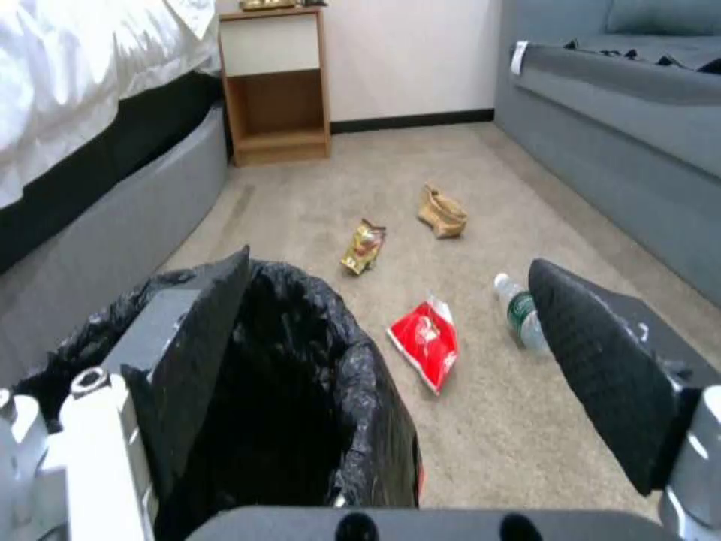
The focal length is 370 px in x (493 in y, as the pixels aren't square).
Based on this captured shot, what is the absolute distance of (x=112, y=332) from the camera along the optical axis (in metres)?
0.302

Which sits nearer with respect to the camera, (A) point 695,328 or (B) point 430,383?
(B) point 430,383

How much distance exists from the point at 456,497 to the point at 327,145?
1251mm

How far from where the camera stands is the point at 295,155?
1.557 m

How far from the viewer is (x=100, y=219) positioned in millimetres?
768

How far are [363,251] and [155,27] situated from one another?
0.703m

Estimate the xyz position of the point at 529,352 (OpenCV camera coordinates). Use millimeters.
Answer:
(313, 116, 672)

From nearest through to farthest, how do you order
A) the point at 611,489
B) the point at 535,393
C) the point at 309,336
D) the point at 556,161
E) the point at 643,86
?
1. the point at 309,336
2. the point at 611,489
3. the point at 535,393
4. the point at 643,86
5. the point at 556,161

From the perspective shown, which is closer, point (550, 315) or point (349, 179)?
point (550, 315)

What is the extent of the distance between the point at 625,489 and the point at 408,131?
150.7 centimetres

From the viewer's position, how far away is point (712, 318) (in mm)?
707

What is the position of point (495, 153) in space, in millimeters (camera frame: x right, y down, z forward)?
(551, -351, 1479)

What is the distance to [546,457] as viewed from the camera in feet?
1.707

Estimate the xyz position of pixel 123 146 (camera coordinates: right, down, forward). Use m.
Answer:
(-0.558, -0.217, 0.859)

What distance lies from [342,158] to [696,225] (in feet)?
3.755

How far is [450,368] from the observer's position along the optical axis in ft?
2.148

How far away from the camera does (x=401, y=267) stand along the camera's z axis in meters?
0.903

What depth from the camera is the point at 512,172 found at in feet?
4.364

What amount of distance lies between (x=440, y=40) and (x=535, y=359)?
1.411 meters

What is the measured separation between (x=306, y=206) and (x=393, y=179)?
1.107ft

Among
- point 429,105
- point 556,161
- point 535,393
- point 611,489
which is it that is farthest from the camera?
point 429,105

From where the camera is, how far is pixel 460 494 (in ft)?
1.601

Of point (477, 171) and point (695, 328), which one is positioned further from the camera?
point (477, 171)
